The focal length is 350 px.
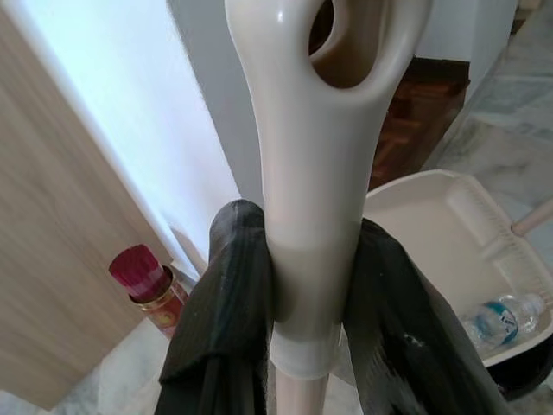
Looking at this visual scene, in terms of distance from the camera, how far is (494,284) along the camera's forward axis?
0.448 metres

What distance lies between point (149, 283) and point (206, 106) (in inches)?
21.37

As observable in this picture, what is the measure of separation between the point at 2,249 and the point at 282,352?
35.42 inches

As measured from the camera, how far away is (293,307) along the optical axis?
82 mm

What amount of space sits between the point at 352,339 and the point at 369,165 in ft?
0.132

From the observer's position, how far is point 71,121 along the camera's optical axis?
2.501 feet

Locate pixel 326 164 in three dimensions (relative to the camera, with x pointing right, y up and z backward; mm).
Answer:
(8, 7, -63)

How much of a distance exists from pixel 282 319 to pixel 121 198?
89.2 cm

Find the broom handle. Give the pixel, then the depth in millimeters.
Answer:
(316,173), 64 millimeters

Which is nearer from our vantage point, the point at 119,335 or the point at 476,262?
the point at 476,262

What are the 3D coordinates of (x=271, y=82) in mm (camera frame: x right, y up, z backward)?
(-1, 20, -58)

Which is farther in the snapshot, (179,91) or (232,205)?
(179,91)

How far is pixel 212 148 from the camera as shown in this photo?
423 mm

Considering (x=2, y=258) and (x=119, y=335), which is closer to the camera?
(x=2, y=258)

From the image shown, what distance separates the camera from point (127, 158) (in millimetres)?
690

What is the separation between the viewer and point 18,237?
772mm

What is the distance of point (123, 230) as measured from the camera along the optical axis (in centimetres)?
92.5

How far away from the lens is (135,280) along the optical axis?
0.789m
